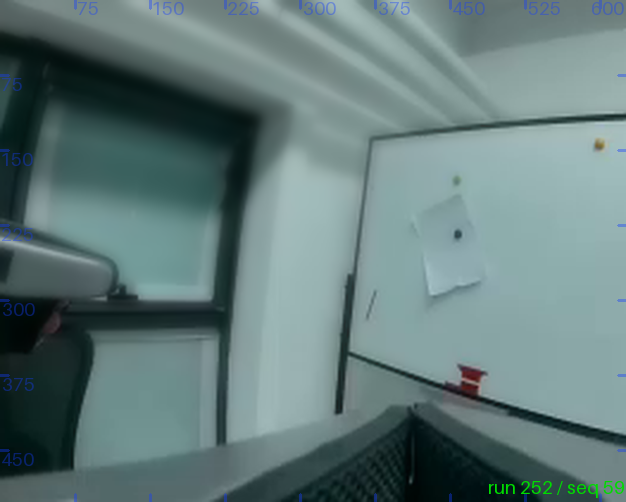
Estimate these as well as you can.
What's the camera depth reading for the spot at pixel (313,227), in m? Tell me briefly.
It's roughly 1.54 m from the lens.
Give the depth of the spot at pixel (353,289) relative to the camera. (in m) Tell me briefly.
It's 1.47 m away.
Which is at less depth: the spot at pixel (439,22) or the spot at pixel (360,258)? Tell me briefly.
Looks like the spot at pixel (360,258).
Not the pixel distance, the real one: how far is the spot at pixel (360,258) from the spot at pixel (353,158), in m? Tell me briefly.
They're about 0.50 m apart.
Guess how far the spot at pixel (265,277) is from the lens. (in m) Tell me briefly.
I'd say 1.45 m.
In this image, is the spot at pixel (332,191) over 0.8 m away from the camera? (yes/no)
Yes
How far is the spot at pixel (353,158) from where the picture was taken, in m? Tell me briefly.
Roughly 1.64 m.
